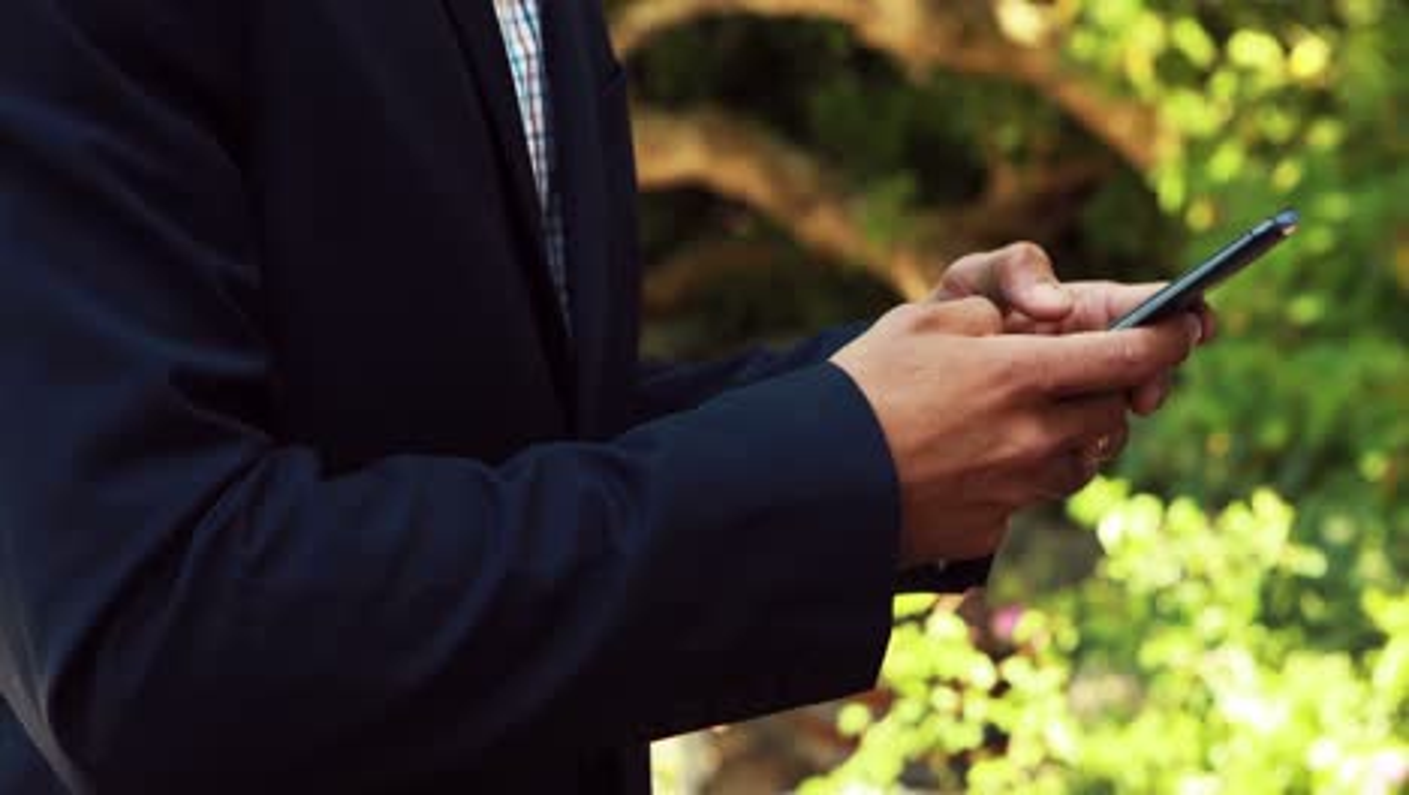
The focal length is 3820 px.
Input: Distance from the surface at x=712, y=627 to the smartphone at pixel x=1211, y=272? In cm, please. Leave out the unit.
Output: 31
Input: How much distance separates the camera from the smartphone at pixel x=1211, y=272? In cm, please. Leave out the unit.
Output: 183
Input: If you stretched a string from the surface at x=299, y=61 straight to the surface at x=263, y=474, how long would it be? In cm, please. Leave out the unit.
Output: 20
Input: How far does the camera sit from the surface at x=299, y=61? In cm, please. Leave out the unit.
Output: 175
